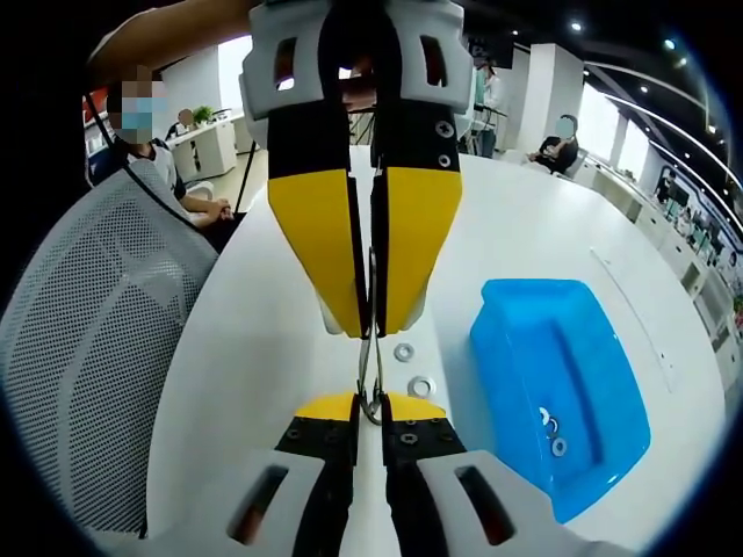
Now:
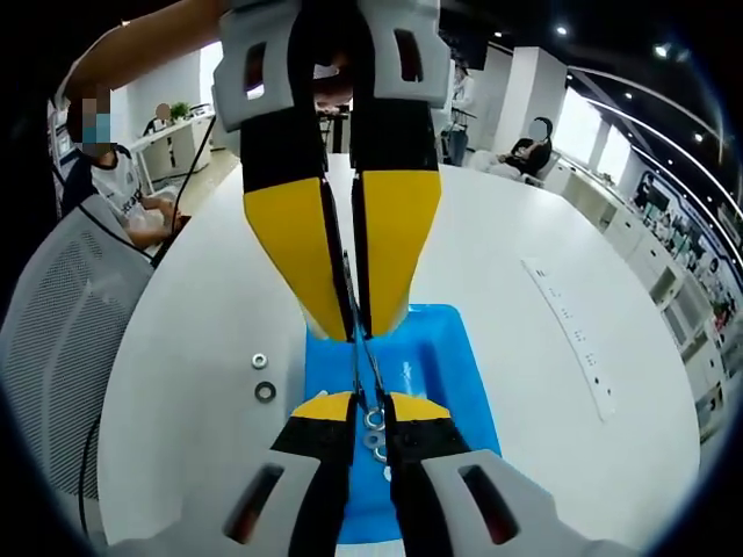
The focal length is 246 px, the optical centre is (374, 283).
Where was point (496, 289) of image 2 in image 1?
[582, 274]
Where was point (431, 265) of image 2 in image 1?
[530, 251]
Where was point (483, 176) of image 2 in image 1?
[533, 173]
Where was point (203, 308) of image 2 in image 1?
[305, 294]
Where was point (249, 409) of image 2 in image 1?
hidden
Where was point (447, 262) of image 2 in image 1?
[541, 249]
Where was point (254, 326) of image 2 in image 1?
hidden
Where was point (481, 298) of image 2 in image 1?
hidden
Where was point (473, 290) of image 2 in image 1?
[568, 275]
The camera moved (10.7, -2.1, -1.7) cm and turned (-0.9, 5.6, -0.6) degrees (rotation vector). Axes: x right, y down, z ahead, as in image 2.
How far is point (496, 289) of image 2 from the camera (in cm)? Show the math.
Same point in image 1: (582, 274)
Lens distortion: too large to triangulate
Depth ≈ 30.0 cm
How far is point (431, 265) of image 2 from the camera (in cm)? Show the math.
Same point in image 1: (530, 251)
Lens distortion: too large to triangulate
Depth ≈ 31.6 cm
